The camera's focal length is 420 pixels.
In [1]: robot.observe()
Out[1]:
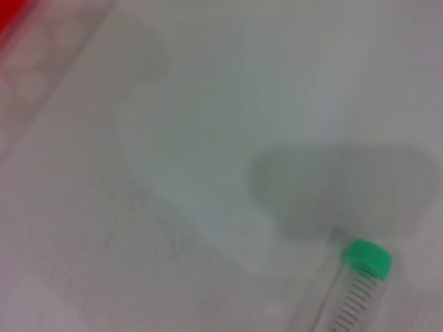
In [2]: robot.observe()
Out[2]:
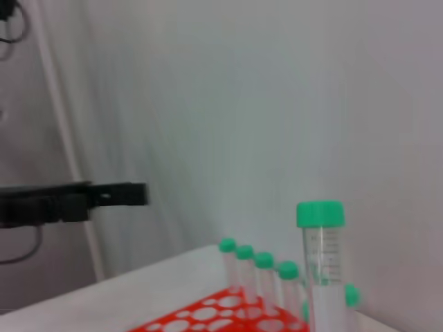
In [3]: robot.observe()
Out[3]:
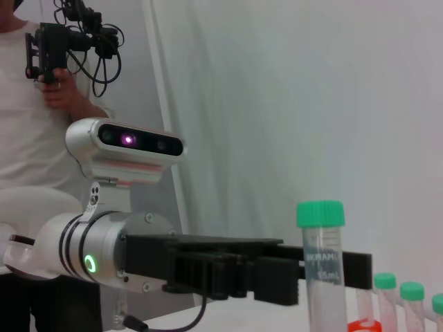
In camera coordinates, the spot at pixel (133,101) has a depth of 1833 mm.
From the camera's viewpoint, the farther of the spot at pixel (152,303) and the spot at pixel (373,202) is the spot at pixel (152,303).
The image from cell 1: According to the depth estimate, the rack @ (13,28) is 245 mm from the camera.
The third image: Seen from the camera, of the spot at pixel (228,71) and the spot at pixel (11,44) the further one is the spot at pixel (228,71).
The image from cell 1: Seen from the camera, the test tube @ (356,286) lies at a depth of 219 mm.
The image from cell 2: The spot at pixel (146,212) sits 1201 mm from the camera.
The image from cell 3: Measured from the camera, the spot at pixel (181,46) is 1508 mm away.
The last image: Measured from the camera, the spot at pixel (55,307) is 1079 mm away.
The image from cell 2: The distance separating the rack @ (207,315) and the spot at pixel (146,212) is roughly 729 mm.
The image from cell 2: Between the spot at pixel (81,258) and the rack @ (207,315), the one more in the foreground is the rack @ (207,315).
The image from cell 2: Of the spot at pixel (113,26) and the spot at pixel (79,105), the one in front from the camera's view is the spot at pixel (113,26).
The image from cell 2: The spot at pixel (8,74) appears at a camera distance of 1694 mm.
